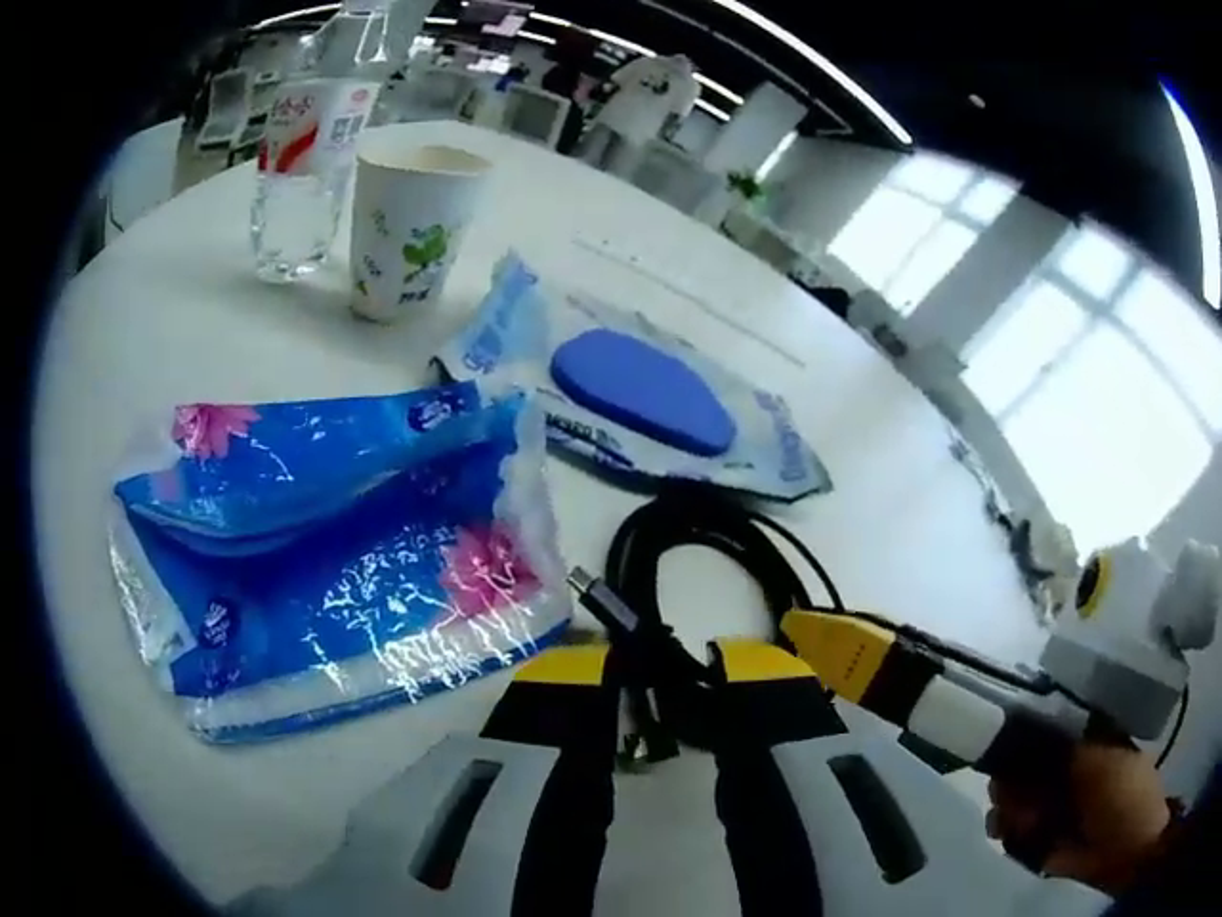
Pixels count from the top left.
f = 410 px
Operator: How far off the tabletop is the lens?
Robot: It's 12.4 centimeters up.
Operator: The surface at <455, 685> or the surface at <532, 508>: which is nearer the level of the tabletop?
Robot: It's the surface at <455, 685>.
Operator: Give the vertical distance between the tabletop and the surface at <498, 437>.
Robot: It's 3.9 centimeters up.
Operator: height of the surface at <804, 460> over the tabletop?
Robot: It's 2.3 centimeters up.
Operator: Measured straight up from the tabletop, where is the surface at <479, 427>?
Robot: It's 4.1 centimeters up.
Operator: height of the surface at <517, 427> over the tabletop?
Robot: Its height is 4.1 centimeters.
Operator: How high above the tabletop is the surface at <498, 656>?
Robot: It's 0.0 centimeters up.
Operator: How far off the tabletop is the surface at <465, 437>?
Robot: It's 3.9 centimeters up.
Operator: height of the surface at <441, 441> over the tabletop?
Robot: Its height is 3.7 centimeters.
